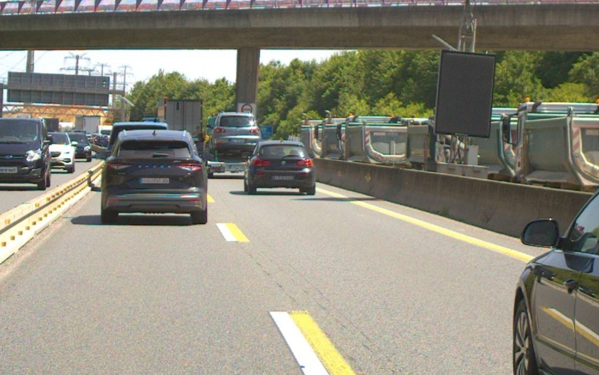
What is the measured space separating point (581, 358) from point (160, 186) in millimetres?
23748

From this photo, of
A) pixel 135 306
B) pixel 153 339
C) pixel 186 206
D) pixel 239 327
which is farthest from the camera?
pixel 186 206

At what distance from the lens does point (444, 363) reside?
45.7ft

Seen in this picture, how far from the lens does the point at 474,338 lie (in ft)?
51.7

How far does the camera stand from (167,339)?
1517 centimetres

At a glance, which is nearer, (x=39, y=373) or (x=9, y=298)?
(x=39, y=373)

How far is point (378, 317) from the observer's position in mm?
17432

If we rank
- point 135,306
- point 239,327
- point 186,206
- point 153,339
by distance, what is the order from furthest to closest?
point 186,206, point 135,306, point 239,327, point 153,339

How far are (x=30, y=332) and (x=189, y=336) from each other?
1.22 meters

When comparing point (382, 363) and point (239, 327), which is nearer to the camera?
point (382, 363)

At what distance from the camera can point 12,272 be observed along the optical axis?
71.6ft

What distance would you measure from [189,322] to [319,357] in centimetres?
253

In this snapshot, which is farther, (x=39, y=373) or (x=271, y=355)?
(x=271, y=355)

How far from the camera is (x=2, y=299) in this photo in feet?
61.4

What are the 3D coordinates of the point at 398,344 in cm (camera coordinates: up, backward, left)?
(-114, -1522, -73)

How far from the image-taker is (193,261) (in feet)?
80.5

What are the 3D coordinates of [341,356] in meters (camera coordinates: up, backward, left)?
(-1.16, -14.26, -0.29)

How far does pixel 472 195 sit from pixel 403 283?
2023cm

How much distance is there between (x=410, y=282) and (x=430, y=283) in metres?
0.29

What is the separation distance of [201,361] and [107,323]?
2527 millimetres

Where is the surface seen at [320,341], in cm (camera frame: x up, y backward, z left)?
(-113, -1526, -15)

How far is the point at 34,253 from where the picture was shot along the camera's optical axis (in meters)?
25.3

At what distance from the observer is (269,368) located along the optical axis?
13.4 meters
